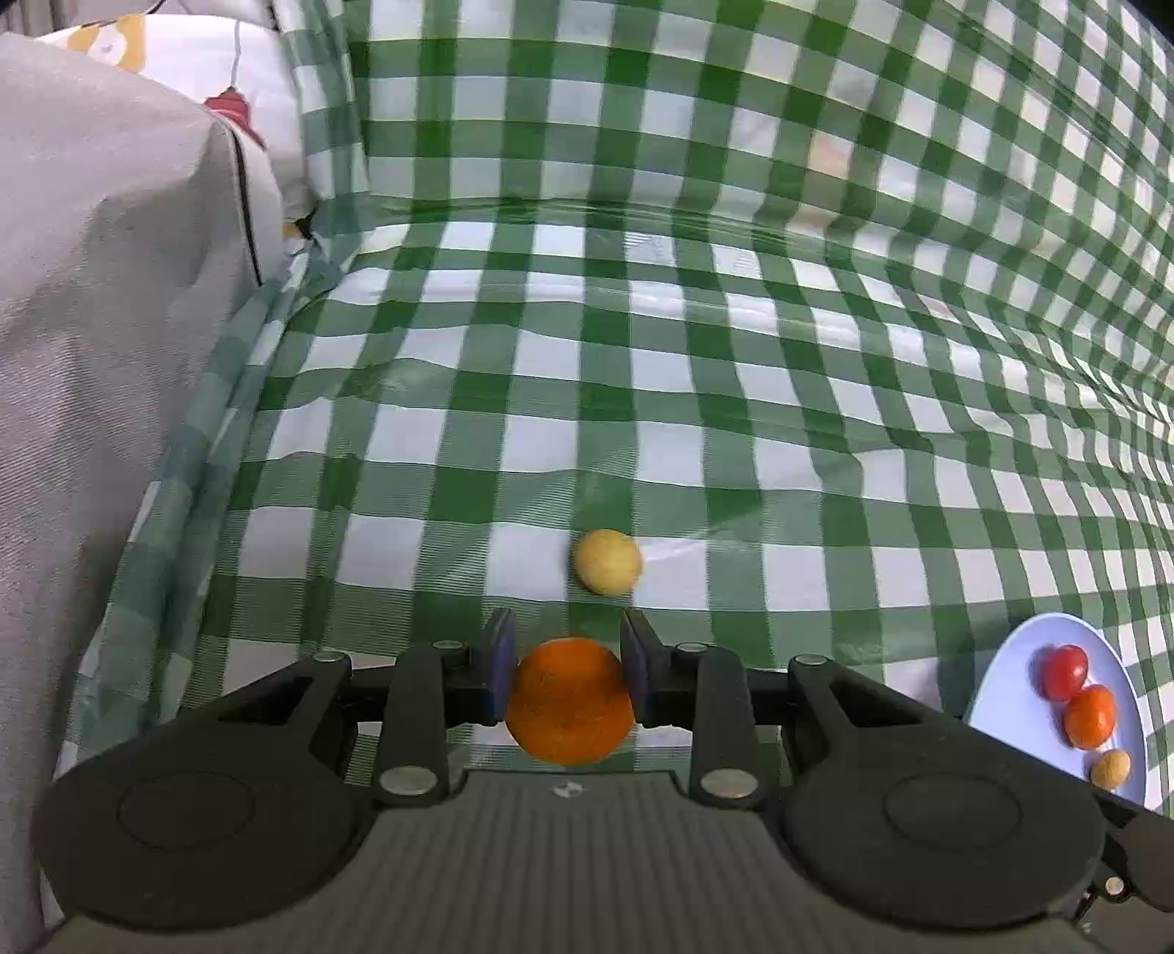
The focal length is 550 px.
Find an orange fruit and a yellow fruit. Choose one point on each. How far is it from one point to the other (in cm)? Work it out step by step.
Orange fruit: pixel (569, 710), depth ≈ 13.0 cm
Yellow fruit: pixel (609, 564), depth ≈ 20.3 cm
Difference across the image ≈ 3.1 cm
Depth difference = 20.3 - 13.0 = 7.3 cm
Straight-line distance = sqrt(difference across the image^2 + depth difference^2) = sqrt(3.1^2 + 7.3^2) = 7.9 cm
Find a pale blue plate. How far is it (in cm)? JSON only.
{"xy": [1009, 707], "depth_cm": 19.6}
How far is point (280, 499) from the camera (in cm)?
21.2
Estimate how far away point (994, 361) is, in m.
0.326
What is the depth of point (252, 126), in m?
0.205
